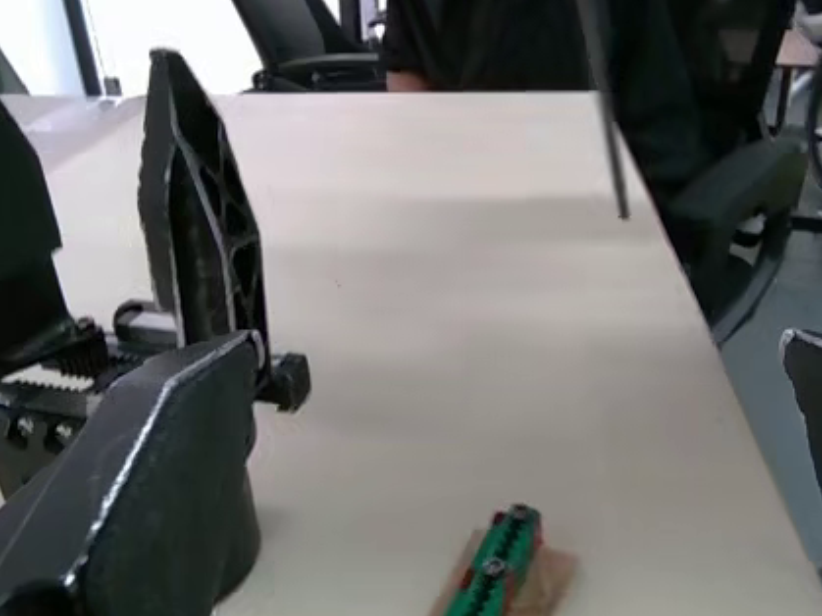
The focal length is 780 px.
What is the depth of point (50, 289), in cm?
19.5
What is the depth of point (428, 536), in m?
0.217
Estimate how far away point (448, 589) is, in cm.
20.0
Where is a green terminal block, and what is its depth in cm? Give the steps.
Position in the image: (499, 565)
Endpoints: (461, 581), (511, 603)
Size in pixels = sqrt((511 - 461)^2 + (603 - 581)^2) = 55 px
Real size ≈ 1.3 cm
Distance from the camera = focal length * real size / size in pixels = 780 * 1.3 / 55 = 18.4 cm
